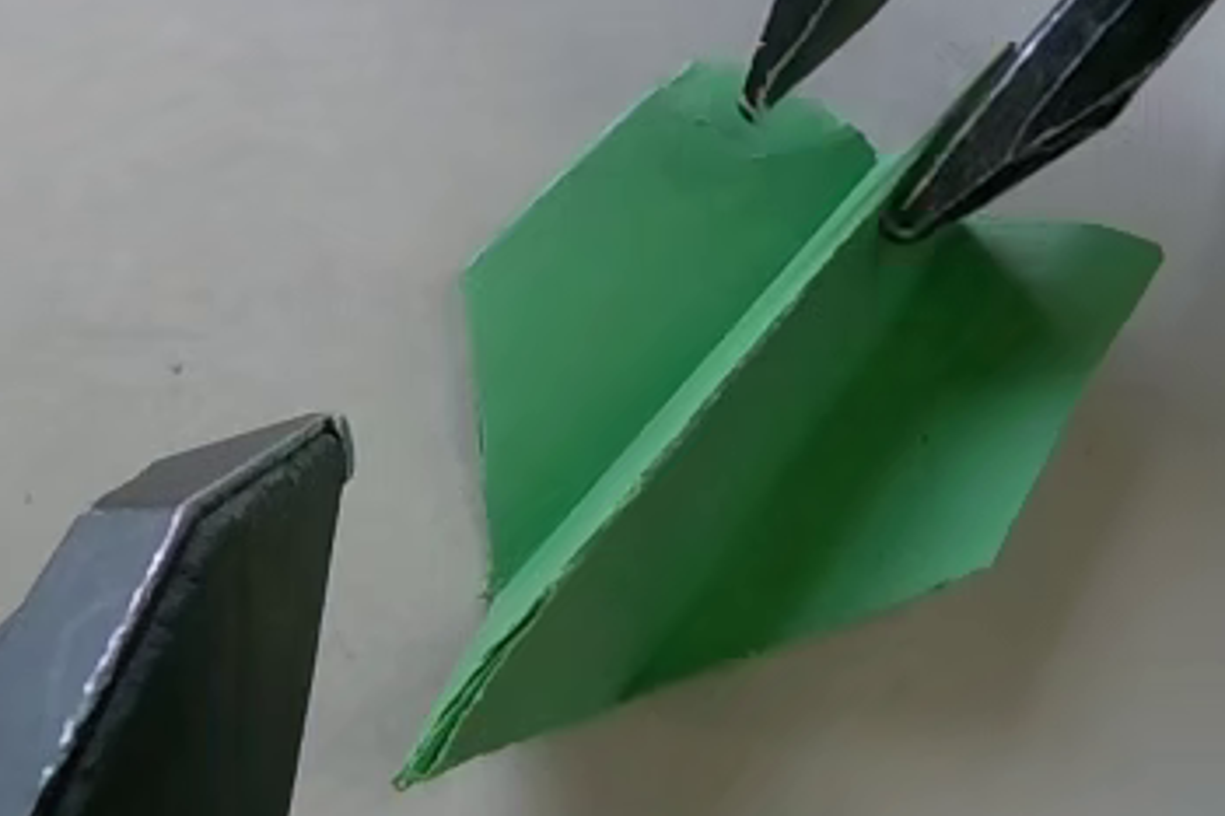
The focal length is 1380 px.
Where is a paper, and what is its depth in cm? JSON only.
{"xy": [698, 253], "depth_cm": 22.1}
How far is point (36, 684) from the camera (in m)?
0.065
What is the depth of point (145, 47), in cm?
22.5
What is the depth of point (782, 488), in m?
0.201
